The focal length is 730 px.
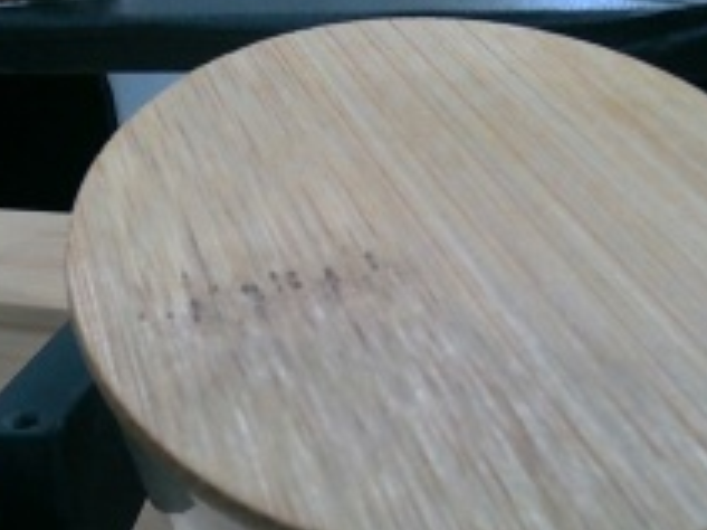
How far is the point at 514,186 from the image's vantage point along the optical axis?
0.073m

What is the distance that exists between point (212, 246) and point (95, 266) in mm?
10

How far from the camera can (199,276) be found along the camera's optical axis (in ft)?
0.205

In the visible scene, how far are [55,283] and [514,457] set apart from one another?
1.446ft

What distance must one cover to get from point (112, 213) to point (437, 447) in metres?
0.038

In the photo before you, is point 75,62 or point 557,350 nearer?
point 557,350

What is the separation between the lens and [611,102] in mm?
84

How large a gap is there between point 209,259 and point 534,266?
0.029m

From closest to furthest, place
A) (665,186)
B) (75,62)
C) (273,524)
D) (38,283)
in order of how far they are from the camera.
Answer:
(273,524)
(665,186)
(75,62)
(38,283)

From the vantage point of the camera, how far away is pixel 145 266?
0.063m

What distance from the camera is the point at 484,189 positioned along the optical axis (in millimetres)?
72

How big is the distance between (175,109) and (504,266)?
0.134ft

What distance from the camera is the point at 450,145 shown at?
7.7cm

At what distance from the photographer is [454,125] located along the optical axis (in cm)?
8.0

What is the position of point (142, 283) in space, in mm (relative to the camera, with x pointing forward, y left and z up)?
(62, 18, -2)

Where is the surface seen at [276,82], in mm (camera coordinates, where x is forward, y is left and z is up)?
(85, 9, 21)

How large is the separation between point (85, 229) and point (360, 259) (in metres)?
0.025

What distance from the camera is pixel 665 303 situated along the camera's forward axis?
0.062 m

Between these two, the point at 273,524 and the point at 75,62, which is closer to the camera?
the point at 273,524

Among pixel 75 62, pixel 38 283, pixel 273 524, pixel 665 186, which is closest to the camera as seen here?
pixel 273 524

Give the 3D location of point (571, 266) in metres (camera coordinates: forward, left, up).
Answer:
(0.065, -0.019, 0.000)

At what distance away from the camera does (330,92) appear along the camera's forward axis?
84 mm

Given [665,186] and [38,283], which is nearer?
[665,186]
